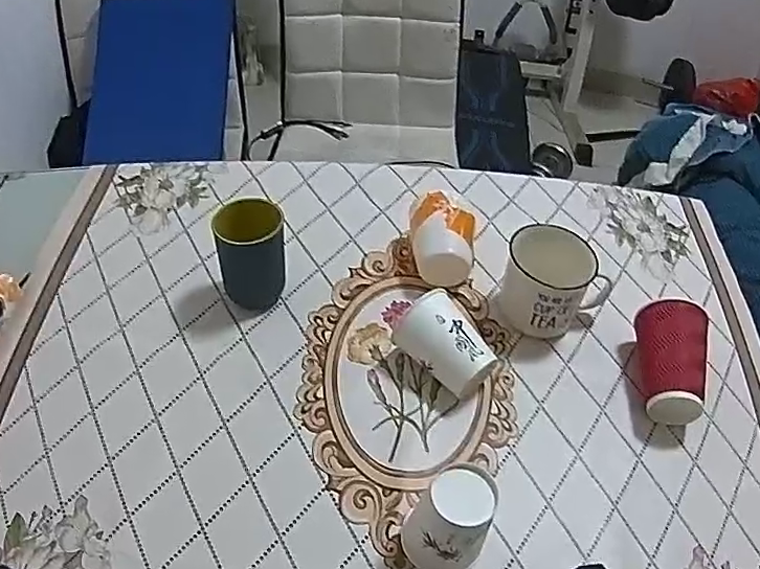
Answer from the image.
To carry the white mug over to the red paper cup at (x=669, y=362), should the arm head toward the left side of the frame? no
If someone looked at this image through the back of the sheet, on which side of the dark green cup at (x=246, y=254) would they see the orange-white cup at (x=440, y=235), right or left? left
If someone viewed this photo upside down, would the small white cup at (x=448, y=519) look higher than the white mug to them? yes
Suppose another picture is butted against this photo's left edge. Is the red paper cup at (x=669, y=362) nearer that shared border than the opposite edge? no
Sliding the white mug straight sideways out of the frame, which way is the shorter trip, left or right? right
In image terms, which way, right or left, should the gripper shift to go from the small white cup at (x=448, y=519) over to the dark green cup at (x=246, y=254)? left
